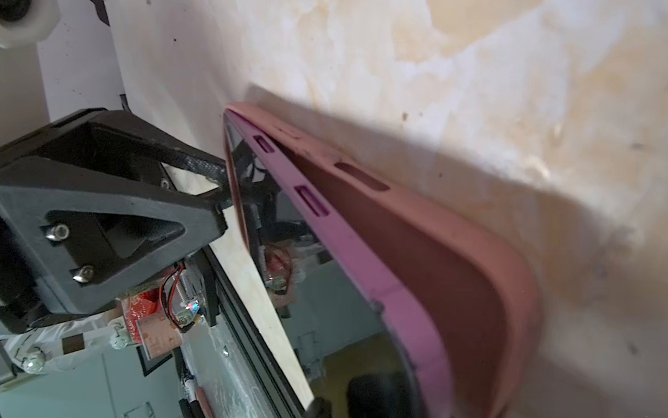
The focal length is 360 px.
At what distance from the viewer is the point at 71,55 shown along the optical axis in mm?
544

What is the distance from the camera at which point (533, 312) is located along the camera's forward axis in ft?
0.219

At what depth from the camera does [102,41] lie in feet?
1.812

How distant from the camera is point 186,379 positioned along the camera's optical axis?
2.358 feet

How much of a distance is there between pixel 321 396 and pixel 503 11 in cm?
9.5

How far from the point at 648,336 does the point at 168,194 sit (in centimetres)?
16.4

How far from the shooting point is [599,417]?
0.206 ft

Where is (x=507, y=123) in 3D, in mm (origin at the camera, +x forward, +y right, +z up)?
(65, 33, 15)

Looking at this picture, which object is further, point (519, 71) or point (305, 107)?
point (305, 107)

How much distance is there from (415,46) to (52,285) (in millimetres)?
180

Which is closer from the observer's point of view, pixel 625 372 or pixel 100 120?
pixel 625 372

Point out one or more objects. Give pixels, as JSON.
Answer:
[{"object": "phone", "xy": [336, 326]}, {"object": "pink case", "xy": [457, 260]}]

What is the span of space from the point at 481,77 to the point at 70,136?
0.192m

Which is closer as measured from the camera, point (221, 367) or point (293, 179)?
point (293, 179)

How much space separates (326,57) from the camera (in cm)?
10.9

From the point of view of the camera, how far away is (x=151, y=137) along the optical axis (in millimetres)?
191

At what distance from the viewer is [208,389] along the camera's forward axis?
1.905ft

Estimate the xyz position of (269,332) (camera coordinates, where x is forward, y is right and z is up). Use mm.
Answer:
(238, -40, -74)
